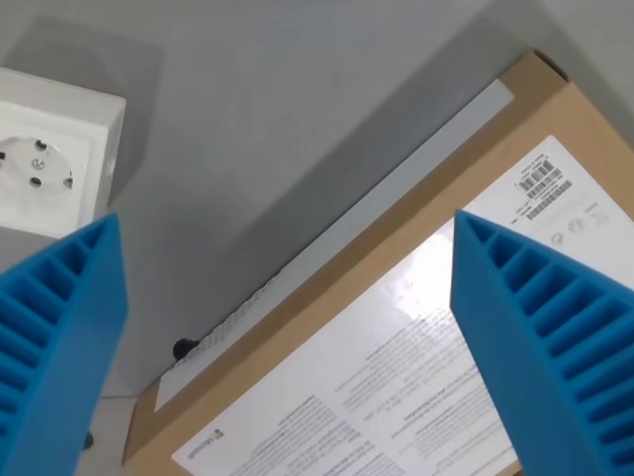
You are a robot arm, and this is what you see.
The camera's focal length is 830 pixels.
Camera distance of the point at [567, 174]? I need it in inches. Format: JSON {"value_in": 14.6}
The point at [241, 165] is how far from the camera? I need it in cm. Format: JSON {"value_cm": 42.7}
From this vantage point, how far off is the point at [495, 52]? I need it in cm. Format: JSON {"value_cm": 40.9}
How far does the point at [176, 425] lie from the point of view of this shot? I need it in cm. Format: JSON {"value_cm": 42.2}
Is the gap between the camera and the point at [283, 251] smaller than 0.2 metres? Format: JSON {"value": false}
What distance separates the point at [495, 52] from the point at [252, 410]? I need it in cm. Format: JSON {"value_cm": 21.3}
